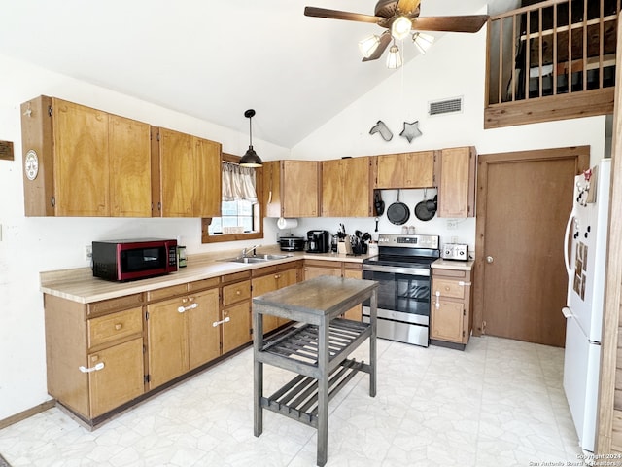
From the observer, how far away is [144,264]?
258cm

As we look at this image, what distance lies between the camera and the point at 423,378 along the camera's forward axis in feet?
9.36

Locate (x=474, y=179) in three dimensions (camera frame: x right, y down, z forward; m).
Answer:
(1.80, -0.59, 3.54)

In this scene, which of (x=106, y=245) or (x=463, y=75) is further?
(x=463, y=75)

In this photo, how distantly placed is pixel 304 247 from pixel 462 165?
2287 millimetres

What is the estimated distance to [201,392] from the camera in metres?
2.62

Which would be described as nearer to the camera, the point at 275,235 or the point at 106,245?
the point at 106,245

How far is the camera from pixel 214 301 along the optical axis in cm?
296

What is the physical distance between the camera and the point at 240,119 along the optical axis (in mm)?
3758

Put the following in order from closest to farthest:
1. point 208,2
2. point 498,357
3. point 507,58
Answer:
point 208,2
point 498,357
point 507,58

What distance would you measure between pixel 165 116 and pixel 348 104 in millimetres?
2471

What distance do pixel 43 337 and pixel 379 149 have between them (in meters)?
4.00

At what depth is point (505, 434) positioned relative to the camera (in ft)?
7.00

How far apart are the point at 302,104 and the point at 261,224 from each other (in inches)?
65.1

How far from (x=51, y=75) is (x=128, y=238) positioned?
4.39 feet

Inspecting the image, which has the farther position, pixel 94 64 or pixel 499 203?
pixel 499 203

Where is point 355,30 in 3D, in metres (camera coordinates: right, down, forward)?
(0.44, -2.00, 3.17)

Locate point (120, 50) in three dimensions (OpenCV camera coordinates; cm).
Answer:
(-141, -136, 239)

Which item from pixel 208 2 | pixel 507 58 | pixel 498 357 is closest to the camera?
pixel 208 2

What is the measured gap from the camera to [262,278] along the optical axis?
3.53 m

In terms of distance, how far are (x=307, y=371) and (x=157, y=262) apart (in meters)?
1.57

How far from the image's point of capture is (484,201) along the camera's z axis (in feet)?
12.3

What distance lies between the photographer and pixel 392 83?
13.9ft
